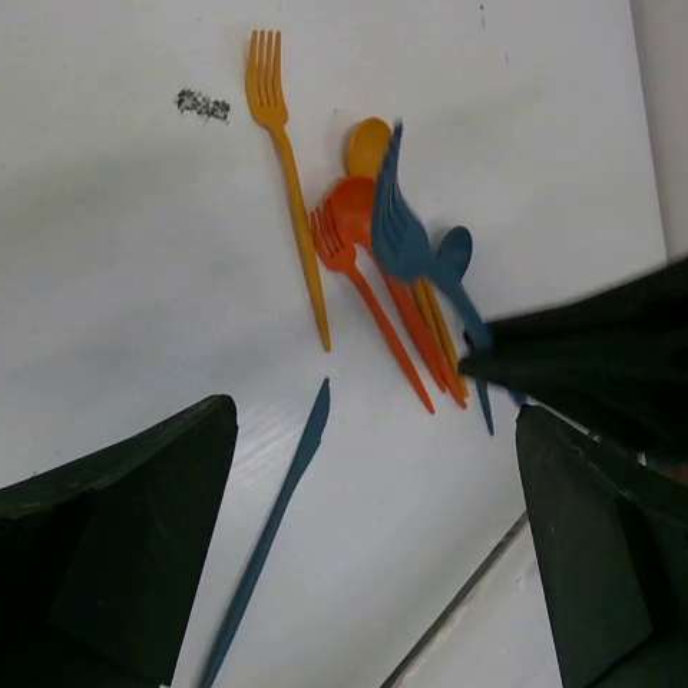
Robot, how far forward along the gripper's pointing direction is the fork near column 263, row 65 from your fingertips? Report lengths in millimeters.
231 mm
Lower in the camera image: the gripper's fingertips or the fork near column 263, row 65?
The gripper's fingertips
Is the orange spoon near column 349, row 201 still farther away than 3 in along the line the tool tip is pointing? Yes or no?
Yes
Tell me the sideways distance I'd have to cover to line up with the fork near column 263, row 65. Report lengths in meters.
Left: 0.069 m
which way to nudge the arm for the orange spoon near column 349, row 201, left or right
Left
